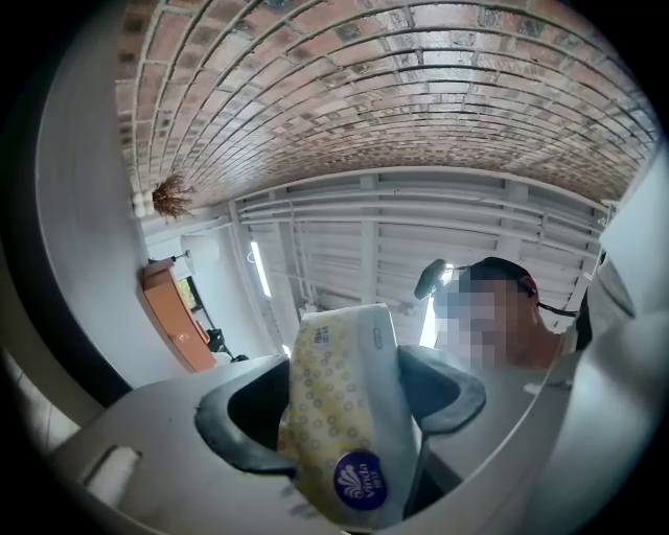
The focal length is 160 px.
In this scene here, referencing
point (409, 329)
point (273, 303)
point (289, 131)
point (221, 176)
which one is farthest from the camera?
point (273, 303)

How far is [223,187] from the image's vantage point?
137.4cm

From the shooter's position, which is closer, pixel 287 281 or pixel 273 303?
pixel 287 281

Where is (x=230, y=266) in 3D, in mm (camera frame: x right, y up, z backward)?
(-2775, 25, -3675)

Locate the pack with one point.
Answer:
(338, 397)

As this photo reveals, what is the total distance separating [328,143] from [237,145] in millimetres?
441

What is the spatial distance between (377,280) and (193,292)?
4261 millimetres

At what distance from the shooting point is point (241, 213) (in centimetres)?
290.8

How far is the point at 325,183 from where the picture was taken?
7.143ft

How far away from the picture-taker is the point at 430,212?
63.17 inches

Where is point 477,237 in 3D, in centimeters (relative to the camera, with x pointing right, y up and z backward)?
(160.7, 34.7, -143.9)

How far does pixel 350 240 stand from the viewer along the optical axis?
7.516 feet

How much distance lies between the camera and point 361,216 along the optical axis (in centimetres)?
172.7

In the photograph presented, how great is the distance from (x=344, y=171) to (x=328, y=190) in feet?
2.570

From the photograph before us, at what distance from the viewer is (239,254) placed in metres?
3.210

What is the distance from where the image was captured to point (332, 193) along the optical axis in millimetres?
1730

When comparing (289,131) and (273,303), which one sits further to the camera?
(273,303)

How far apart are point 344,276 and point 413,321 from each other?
51.28 inches
